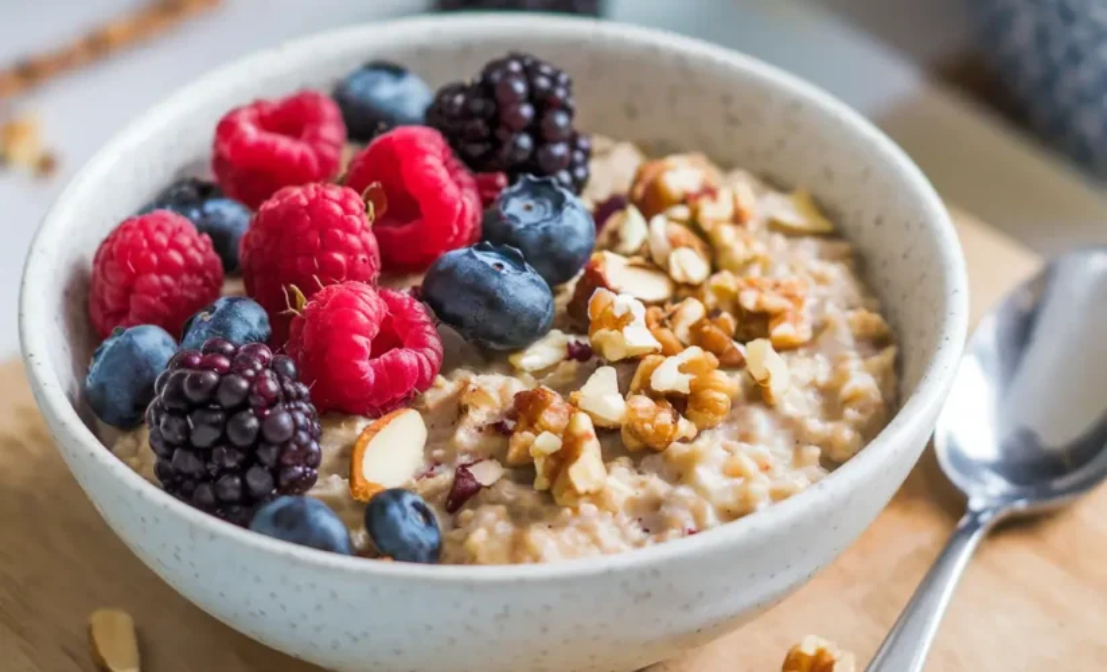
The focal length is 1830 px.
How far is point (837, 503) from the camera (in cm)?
22.6
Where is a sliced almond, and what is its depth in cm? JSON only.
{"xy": [619, 282], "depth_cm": 26.4}
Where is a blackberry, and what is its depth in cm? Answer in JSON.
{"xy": [233, 429], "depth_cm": 22.5}
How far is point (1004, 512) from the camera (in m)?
0.27
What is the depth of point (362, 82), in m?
0.29
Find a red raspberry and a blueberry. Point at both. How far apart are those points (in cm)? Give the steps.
Red raspberry: pixel (306, 247), depth ≈ 25.1 cm
Blueberry: pixel (490, 296), depth ≈ 24.7 cm
Gap in the image plane ≈ 2.6 cm
Depth gap = 25.1 - 24.7 = 0.4 cm
Distance = √(gap in the image plane² + depth gap²) = √(2.6² + 0.4²) = 2.6 cm
